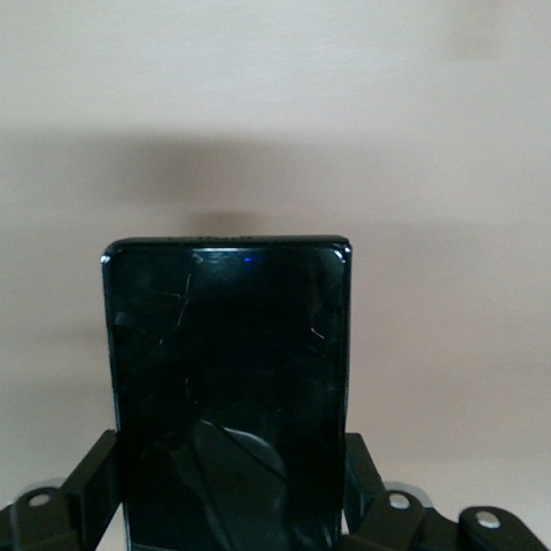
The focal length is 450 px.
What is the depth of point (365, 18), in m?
0.197
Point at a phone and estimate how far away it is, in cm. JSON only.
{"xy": [227, 330], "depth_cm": 13.0}
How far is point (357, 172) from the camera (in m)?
0.224
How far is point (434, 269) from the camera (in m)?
0.247
